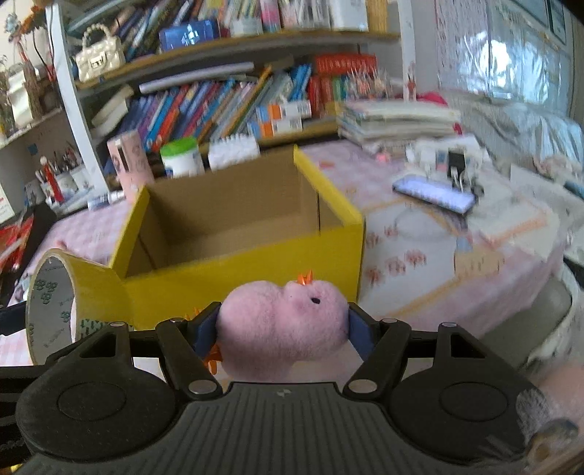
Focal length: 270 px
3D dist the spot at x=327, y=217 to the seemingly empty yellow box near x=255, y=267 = 13.0 cm
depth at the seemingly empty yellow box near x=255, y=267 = 22.7 cm
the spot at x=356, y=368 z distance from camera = 24.5 cm
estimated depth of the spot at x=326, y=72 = 71.8 cm
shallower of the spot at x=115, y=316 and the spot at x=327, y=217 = the spot at x=115, y=316
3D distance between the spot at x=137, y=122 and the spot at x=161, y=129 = 7.5 cm
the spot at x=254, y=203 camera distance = 43.0 cm
